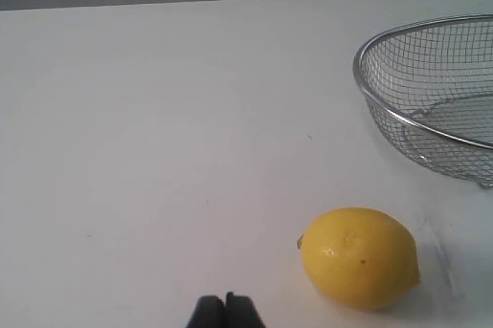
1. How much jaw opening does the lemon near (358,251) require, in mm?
My estimate is 57 millimeters.
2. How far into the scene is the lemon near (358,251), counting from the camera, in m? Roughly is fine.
Roughly 0.24 meters.
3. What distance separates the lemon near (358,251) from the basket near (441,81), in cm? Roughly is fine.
28 centimeters
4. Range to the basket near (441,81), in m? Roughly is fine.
Looks like 0.44 meters.
